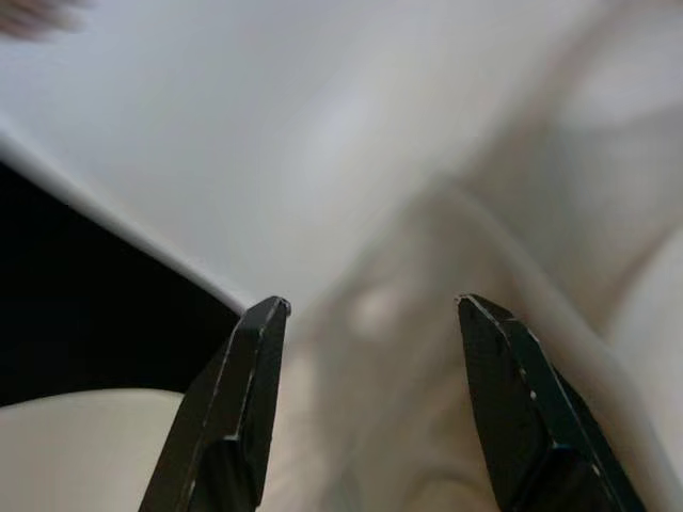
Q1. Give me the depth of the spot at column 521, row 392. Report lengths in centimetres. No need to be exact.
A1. It's about 8 centimetres away.

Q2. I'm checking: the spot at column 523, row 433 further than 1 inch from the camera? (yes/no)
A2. Yes

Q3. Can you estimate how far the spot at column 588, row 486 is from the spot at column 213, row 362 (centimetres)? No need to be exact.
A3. Roughly 6 centimetres in a straight line.

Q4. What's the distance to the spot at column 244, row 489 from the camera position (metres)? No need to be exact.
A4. It's 0.07 metres away.

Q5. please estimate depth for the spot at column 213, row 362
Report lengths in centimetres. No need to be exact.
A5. Approximately 8 centimetres.

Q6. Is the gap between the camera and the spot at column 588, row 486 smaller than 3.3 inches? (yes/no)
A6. Yes

